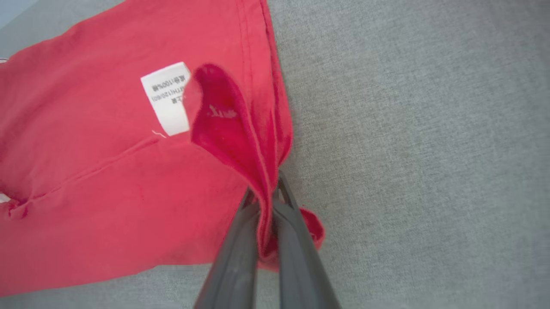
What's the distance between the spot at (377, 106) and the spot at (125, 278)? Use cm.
About 22.2 cm apart.
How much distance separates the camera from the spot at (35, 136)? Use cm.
Looks like 19.0 cm.
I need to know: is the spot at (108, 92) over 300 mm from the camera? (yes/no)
No
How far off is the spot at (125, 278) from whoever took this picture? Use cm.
The spot at (125, 278) sits about 16.3 cm away.
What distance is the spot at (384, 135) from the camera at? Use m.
Somewhere near 0.126 m.
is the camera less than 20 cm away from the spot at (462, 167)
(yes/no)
Yes
